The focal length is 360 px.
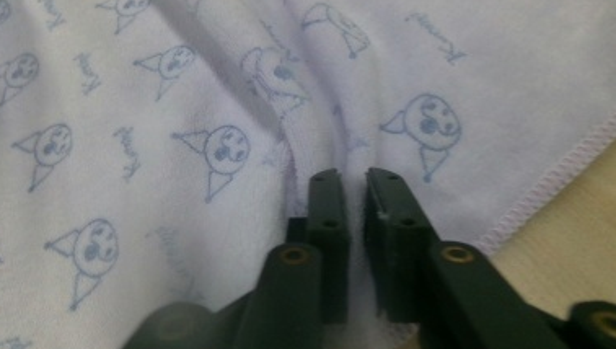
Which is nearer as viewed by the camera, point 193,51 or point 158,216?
point 158,216

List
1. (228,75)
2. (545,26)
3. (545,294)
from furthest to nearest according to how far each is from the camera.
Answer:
(228,75), (545,26), (545,294)

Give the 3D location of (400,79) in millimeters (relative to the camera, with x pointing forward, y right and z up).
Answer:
(141, 37, 38)

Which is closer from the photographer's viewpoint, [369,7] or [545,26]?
[545,26]

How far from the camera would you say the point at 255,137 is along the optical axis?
139 millimetres

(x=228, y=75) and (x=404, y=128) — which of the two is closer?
(x=404, y=128)

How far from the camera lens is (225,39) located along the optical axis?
6.42 inches

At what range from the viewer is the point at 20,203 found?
160 millimetres

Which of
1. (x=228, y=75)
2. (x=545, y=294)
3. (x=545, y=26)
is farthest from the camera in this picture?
(x=228, y=75)

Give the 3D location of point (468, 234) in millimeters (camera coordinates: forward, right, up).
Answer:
(105, 49, -18)

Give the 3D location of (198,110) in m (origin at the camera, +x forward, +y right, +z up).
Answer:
(0.154, -0.047, 0.028)

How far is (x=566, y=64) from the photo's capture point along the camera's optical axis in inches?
4.79

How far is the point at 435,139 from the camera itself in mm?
124

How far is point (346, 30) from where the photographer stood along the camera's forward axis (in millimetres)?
155

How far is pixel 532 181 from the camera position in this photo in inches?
4.18

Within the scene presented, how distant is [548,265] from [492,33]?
88mm

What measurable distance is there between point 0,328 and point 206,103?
0.111 m

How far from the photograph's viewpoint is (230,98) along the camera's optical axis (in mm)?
152

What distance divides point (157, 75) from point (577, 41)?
0.171 metres

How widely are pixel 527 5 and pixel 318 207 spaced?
125mm

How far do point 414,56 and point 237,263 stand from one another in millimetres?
105

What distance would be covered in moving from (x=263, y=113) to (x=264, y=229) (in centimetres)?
5.1

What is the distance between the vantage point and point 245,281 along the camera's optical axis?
10.9cm
